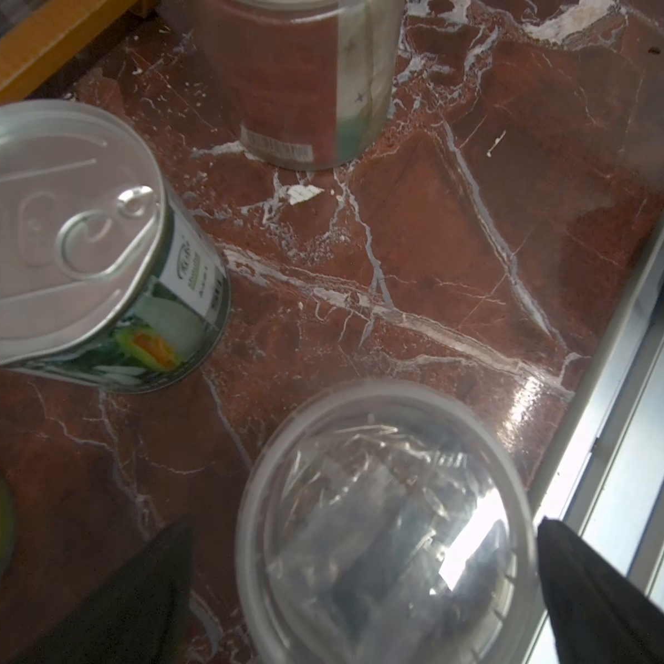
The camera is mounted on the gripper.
The TCP must translate sideways to align with the labelled tin at (48,266), by 3.4 inches to the left.
For the arm to point straight at the labelled tin at (48,266), its up/down shift in the gripper's own frame is 2.2 inches up.
